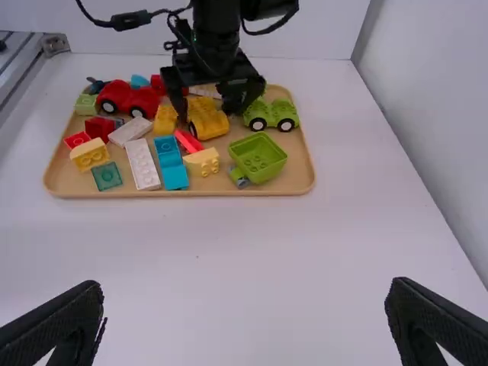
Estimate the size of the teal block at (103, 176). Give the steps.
Real span ≈ 3.1 cm
Endpoints: (95, 180), (118, 172)
Span in the image = √((118 − 95)² + (180 − 172)²) = 24 px
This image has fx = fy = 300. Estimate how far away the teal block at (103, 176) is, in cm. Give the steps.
Distance = focal length × real span / span in the image = 300 × 3.1 / 24 = 38.8 cm
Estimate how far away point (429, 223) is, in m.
0.419
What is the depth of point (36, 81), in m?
0.561
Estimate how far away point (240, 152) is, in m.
0.436
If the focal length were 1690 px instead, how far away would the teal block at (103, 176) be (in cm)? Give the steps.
Distance = focal length × real span / span in the image = 1690 × 3.1 / 24 = 218.3 cm
